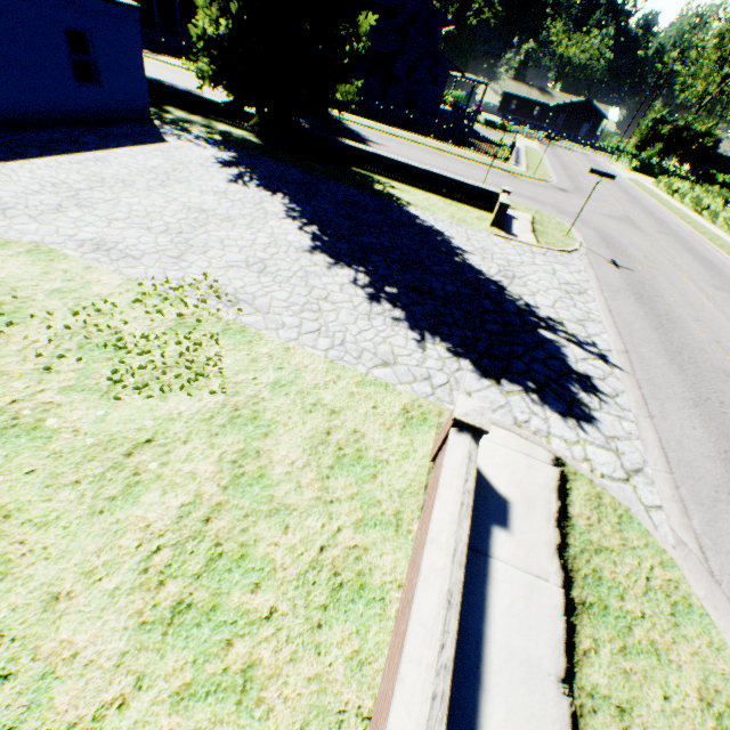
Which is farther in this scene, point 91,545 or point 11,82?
point 11,82

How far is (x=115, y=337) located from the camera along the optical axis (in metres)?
5.45

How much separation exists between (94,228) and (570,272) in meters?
13.3

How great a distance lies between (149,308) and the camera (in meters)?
6.11

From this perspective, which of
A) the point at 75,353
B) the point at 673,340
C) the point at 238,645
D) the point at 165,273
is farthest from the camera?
the point at 673,340

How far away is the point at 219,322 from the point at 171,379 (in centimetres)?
150

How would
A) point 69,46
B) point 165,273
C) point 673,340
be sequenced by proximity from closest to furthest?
1. point 165,273
2. point 673,340
3. point 69,46

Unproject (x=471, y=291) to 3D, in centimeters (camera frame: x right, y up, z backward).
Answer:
(274, 189, -939)

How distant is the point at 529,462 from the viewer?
523 cm

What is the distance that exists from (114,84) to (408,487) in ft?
58.5

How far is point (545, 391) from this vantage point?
263 inches

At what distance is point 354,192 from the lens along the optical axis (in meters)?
13.7

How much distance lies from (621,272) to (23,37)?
20545 millimetres

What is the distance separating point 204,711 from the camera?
9.02ft

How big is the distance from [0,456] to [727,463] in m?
10.4

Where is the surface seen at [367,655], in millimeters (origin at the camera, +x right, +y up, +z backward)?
(25, -2565, -3225)

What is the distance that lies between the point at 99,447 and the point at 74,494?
0.57 metres

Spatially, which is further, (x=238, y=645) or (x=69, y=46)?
(x=69, y=46)

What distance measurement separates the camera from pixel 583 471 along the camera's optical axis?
17.5ft

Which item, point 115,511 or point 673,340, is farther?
point 673,340

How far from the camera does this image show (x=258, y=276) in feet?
25.1

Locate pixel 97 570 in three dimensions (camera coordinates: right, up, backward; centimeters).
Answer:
(-239, -184, -326)

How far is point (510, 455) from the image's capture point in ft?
17.3
